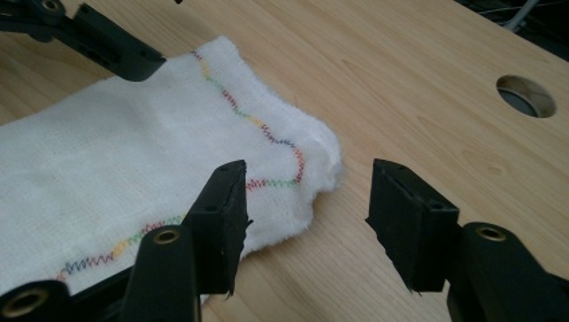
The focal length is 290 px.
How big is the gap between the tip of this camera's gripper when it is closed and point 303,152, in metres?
0.06

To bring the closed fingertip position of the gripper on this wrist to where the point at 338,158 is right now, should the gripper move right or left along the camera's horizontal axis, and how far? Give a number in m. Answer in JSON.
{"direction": "right", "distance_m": 0.022}

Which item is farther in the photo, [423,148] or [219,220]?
[423,148]

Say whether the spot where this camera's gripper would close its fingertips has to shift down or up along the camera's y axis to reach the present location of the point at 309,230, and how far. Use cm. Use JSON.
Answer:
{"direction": "down", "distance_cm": 3.2}

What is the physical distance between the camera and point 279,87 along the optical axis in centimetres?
21.7

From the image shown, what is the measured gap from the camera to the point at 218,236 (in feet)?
0.23

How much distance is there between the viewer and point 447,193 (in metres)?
0.18

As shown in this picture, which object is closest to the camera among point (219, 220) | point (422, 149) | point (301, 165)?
point (219, 220)

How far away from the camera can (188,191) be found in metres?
0.16

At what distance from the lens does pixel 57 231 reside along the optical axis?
5.46 inches

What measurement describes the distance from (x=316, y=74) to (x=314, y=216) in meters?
0.12

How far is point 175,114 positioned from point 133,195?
55 millimetres

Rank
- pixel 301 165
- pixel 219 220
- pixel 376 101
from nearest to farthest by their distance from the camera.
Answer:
1. pixel 219 220
2. pixel 301 165
3. pixel 376 101

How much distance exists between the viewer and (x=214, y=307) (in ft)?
0.45

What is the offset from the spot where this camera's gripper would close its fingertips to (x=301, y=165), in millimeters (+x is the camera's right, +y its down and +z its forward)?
(1, -4, 50)

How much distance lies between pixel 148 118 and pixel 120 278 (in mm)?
134

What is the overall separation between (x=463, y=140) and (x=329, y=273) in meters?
0.14

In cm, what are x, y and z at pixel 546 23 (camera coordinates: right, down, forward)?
(139.0, -72.7, 153.8)

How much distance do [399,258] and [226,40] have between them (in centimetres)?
18.1

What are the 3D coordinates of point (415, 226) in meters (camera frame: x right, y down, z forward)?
(0.033, 0.017, 0.074)

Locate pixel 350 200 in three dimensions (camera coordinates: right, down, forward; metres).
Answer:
(0.040, 0.024, 0.174)

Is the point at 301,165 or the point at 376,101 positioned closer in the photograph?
the point at 301,165

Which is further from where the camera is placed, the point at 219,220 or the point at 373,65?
the point at 373,65

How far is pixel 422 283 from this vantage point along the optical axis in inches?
2.99

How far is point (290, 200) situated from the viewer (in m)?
0.15

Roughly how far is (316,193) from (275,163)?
2.8 cm

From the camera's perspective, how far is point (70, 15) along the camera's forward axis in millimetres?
234
